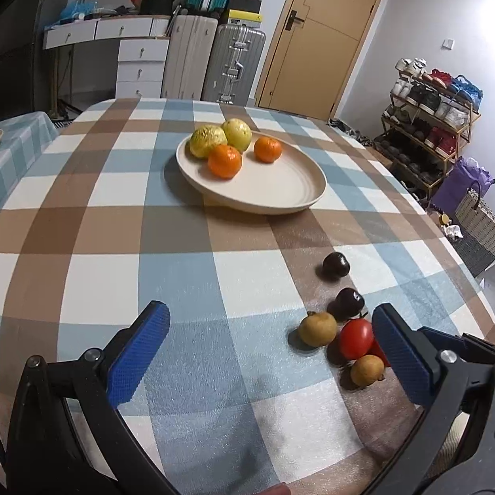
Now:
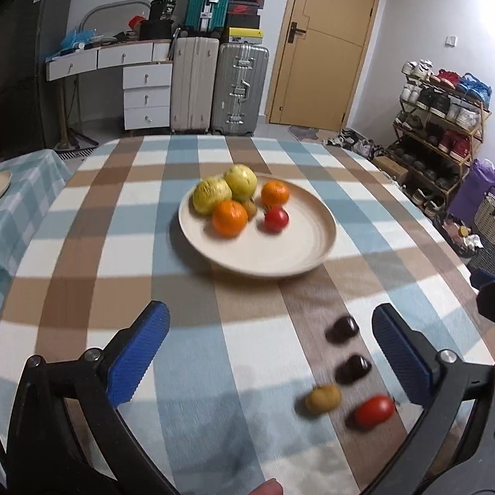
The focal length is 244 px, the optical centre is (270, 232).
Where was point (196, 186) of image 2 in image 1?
[194, 132]
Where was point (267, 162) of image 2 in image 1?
[259, 127]
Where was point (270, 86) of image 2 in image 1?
[262, 70]
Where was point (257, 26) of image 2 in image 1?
[257, 11]
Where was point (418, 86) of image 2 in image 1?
[410, 83]
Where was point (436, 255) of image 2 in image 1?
[419, 224]
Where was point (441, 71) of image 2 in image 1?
[434, 70]
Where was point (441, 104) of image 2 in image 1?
[431, 101]
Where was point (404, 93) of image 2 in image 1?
[395, 88]
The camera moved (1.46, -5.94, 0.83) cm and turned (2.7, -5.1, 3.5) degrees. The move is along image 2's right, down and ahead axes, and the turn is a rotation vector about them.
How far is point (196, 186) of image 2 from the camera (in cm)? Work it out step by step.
Same point in image 1: (194, 132)
Lens distortion: too large to triangulate
Depth by eye ≈ 33.1 cm
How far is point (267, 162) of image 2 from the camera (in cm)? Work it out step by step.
Same point in image 1: (259, 127)
Lens distortion: too large to triangulate
Depth by eye ≈ 52.4 cm
